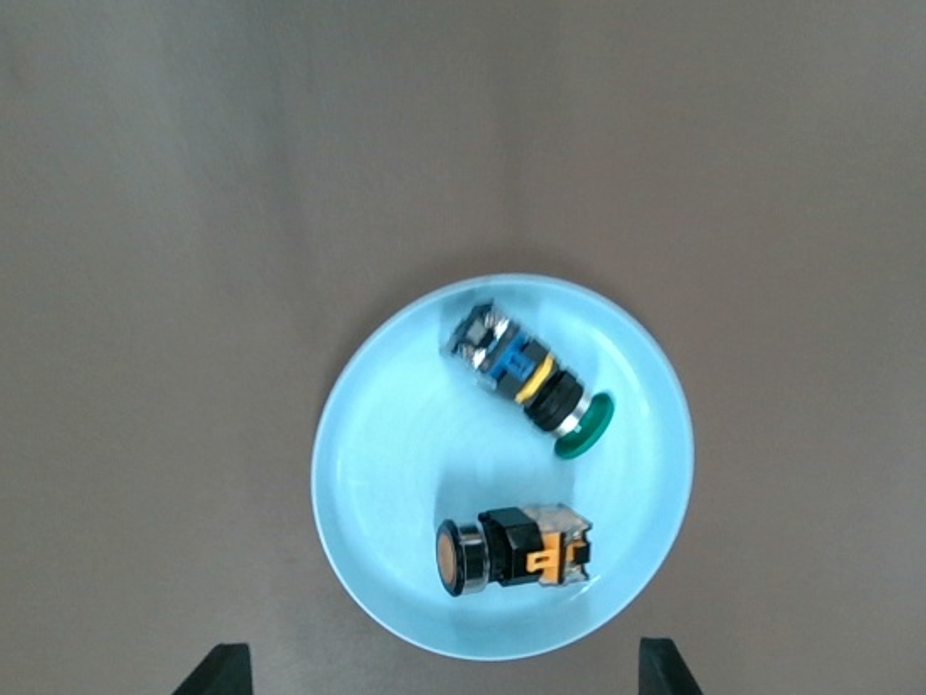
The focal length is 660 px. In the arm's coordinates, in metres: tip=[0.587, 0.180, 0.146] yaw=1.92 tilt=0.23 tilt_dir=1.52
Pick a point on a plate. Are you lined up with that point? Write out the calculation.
Plate: pixel (387, 482)
Where the gripper would land: (400, 483)
Error right in the image ≈ -0.006 m
Error up in the image ≈ 0.001 m
Image right, in the arm's axes = (cos(yaw), sin(yaw)) = (cos(1.92), sin(1.92)) = (-0.342, 0.940)
Image up, in the arm's axes = (-sin(yaw), cos(yaw)) = (-0.940, -0.342)
Move = error right × image right + error up × image up = -0.006 × (-0.342, 0.940) + 0.001 × (-0.940, -0.342) = (0.001, -0.006) m
New position = tip + move = (0.587, 0.180) + (0.001, -0.006) = (0.588, 0.174) m
Length of the move = √(0.001² + (-0.006)²) = 0.006 m
Lined up (within 0.02 m)? 0.006 < 0.02, so yes
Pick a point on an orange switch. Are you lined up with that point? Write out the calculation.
Orange switch: pixel (516, 555)
Where the gripper would land: (400, 483)
Error right in the image ≈ 0.047 m
Error up in the image ≈ -0.027 m
Image right, in the arm's axes = (cos(yaw), sin(yaw)) = (cos(1.92), sin(1.92)) = (-0.342, 0.940)
Image up, in the arm's axes = (-sin(yaw), cos(yaw)) = (-0.940, -0.342)
Move = error right × image right + error up × image up = 0.047 × (-0.342, 0.940) + (-0.027) × (-0.940, -0.342) = (0.009, 0.053) m
New position = tip + move = (0.587, 0.180) + (0.009, 0.053) = (0.596, 0.233) m
Length of the move = √(0.009² + 0.053²) = 0.054 m
Lined up (within 0.02 m)? 0.054 ≥ 0.02, so no
